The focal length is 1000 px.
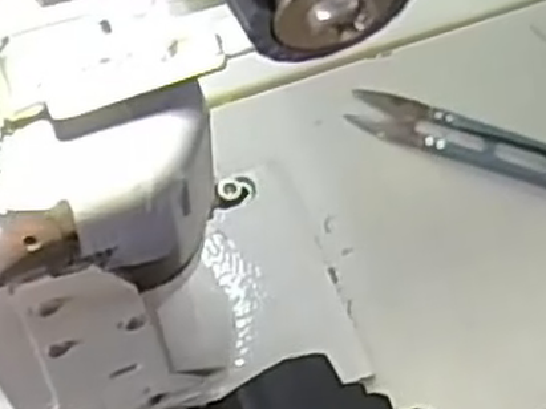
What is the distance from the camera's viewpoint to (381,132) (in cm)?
43.7

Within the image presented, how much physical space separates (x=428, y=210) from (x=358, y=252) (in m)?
0.04

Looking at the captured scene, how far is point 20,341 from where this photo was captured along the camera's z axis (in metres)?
0.27

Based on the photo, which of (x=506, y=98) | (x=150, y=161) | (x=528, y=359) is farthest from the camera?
(x=506, y=98)

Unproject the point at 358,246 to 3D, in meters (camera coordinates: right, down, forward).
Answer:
(0.035, 0.017, 0.412)

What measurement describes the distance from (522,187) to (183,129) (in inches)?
8.97

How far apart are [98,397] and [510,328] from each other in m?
0.16

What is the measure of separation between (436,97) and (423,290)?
0.09m

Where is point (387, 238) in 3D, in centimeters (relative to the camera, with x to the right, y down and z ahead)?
(4.8, 1.4, 41.4)

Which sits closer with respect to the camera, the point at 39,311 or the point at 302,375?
the point at 39,311

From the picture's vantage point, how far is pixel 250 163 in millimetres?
425

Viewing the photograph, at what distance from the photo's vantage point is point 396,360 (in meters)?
0.39

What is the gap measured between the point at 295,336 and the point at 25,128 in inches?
7.37

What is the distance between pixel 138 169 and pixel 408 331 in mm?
197

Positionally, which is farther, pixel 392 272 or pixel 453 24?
pixel 453 24

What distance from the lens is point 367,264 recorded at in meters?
0.41

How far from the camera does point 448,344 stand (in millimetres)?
395

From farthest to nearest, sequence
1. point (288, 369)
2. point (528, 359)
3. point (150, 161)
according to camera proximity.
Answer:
point (528, 359) > point (288, 369) > point (150, 161)

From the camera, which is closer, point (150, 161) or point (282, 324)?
point (150, 161)

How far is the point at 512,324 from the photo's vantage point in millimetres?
401

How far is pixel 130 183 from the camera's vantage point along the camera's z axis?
0.754 ft

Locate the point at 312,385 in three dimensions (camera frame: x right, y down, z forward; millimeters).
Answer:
(14, 64, 353)

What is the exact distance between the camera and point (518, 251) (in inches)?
16.28
